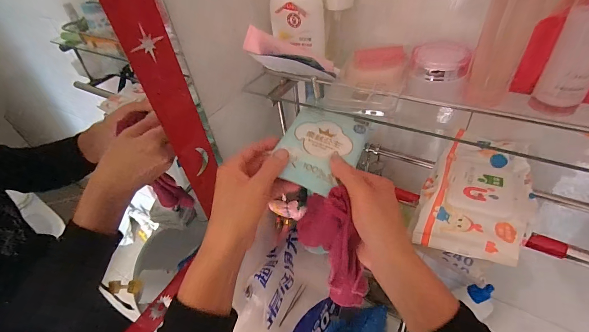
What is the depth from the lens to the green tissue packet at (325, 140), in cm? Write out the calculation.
Opposite edges: (346, 116), (310, 192)
Physical span parallel to the image plane ≈ 10.7 cm
Span in the image = √((346 − 310)² + (192 − 116)²) = 84 px
Focal length ≈ 300 px
Distance from the camera = focal length × physical span / span in the image = 300 × 10.7 / 84 = 38.2 cm
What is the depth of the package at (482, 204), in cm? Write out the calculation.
Opposite edges: (421, 189), (535, 217)
Physical span parallel to the image plane ≈ 14.3 cm
Span in the image = √((535 − 421)² + (217 − 189)²) = 117 px
Distance from the camera = focal length × physical span / span in the image = 300 × 14.3 / 117 = 36.7 cm
